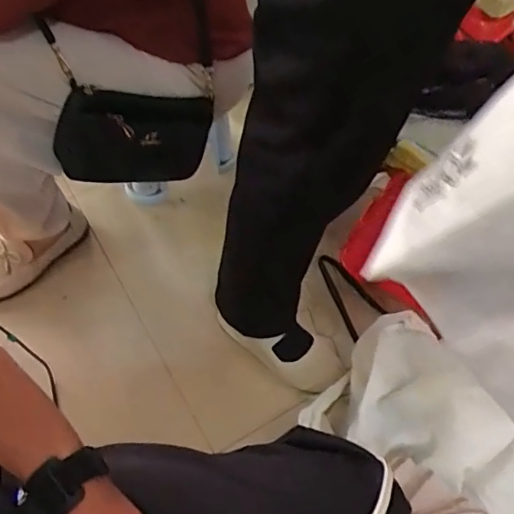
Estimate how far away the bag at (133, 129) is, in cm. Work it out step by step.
Edges: (55, 132), (206, 144)
Physical span ≈ 22.8 cm
Span in the image = √((206 - 55)² + (144 - 132)²) = 151 px
Focal length ≈ 530 px
Distance from the camera = focal length × physical span / span in the image = 530 × 22.8 / 151 = 80.0 cm
